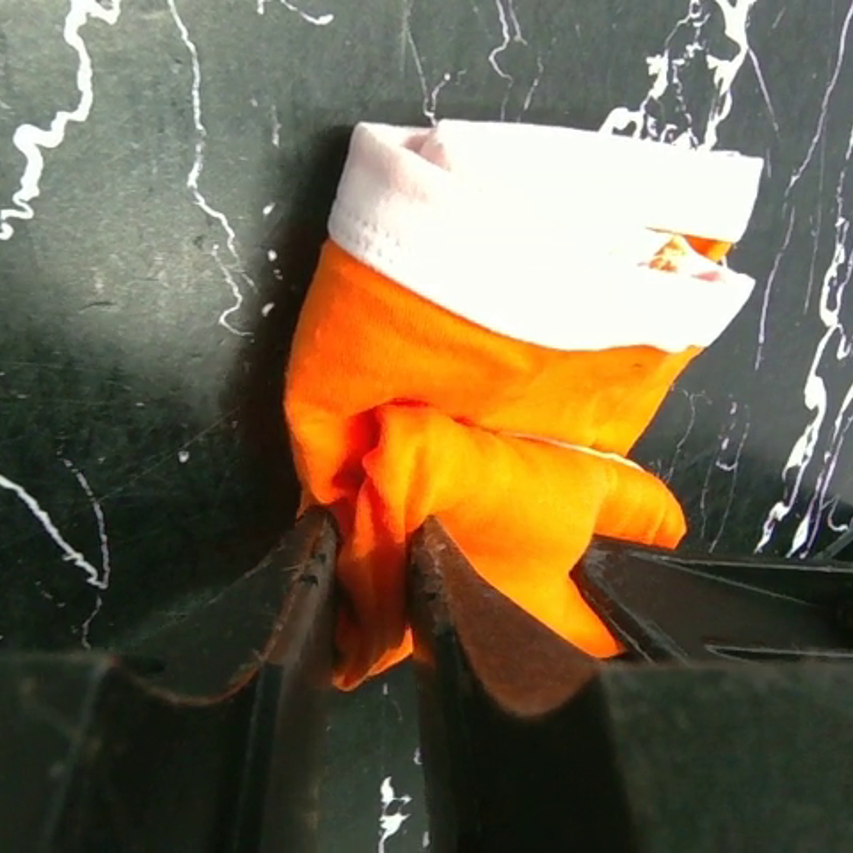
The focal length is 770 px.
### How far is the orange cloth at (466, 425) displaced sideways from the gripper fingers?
Right by 1.8 cm.

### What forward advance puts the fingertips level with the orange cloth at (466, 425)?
0.9 cm.

